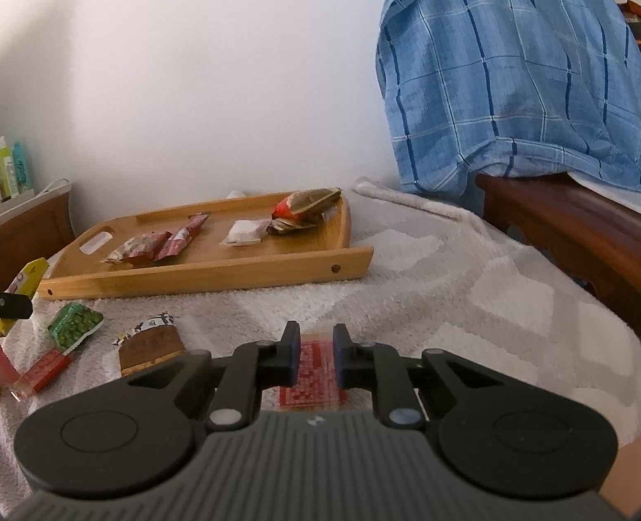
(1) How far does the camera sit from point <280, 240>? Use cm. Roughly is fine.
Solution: approx. 32 cm
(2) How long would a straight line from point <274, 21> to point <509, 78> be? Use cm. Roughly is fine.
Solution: approx. 47 cm
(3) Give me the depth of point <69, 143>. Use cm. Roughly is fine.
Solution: approx. 56 cm
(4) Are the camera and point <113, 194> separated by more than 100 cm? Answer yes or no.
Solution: no
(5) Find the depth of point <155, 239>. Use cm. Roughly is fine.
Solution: approx. 32 cm
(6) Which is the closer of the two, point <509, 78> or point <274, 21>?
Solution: point <509, 78>
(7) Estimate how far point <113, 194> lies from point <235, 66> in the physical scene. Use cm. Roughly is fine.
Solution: approx. 43 cm
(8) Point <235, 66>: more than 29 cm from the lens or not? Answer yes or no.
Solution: yes
